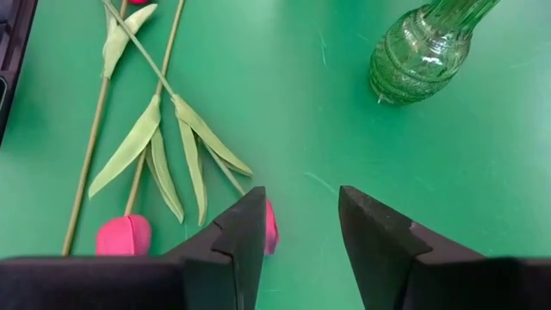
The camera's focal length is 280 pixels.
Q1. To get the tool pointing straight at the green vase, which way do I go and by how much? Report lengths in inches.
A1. right: 4.3 inches, then up: 2.1 inches

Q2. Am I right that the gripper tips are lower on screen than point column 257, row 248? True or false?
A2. false

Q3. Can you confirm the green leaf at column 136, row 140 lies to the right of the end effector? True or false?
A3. false

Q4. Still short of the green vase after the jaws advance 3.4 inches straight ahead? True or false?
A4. true

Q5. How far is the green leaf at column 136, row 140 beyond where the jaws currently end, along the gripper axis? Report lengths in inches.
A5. approx. 4.9 inches

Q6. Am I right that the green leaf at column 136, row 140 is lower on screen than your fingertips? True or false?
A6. false

